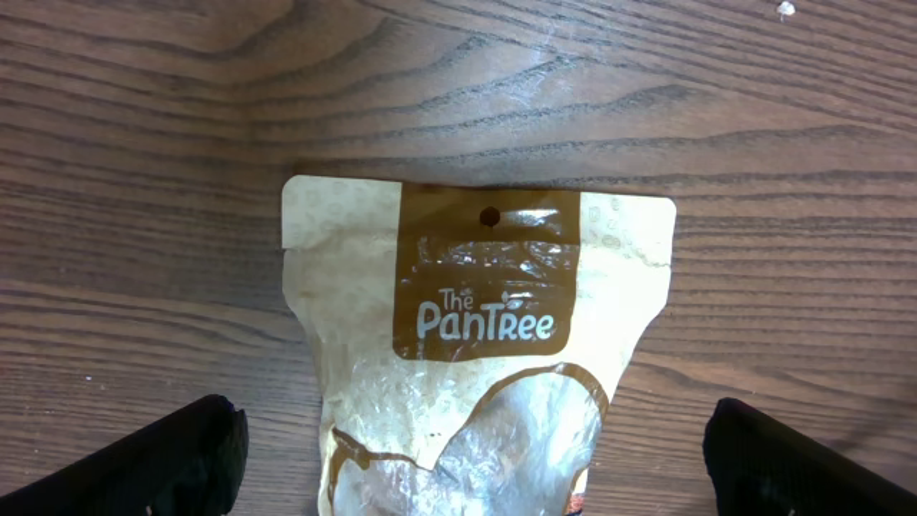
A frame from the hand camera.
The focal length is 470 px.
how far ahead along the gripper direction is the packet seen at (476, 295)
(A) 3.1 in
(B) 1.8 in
(A) 3.1 in
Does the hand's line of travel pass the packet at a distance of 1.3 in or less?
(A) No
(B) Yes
(B) Yes
